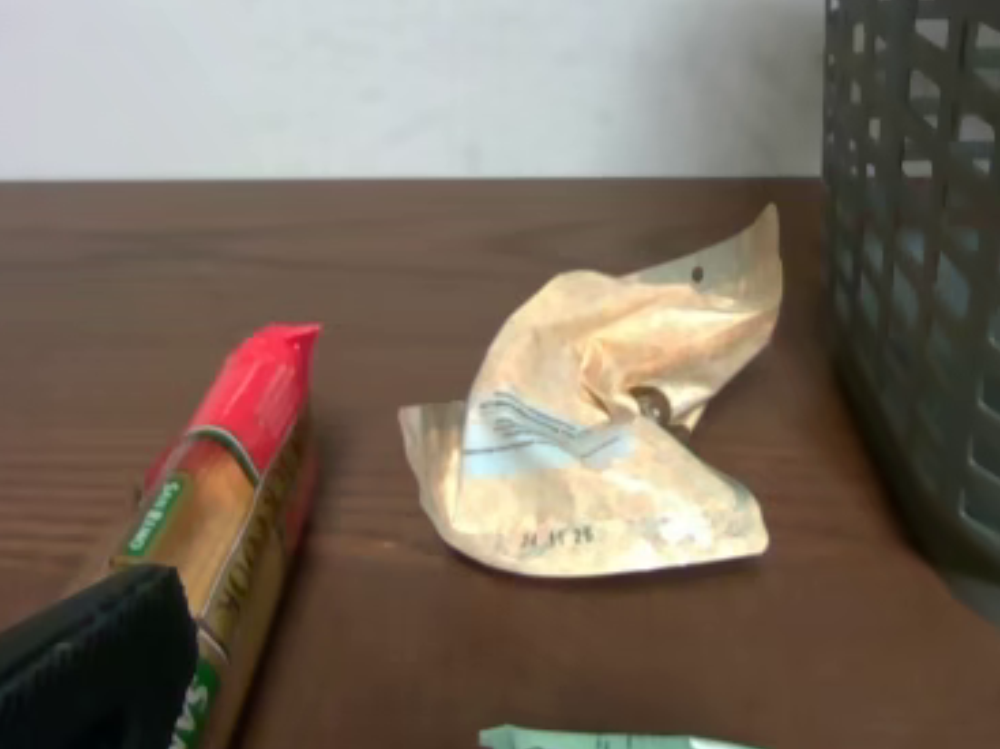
The beige packet at (x=568, y=486) lies roughly 208mm from the fingertips.
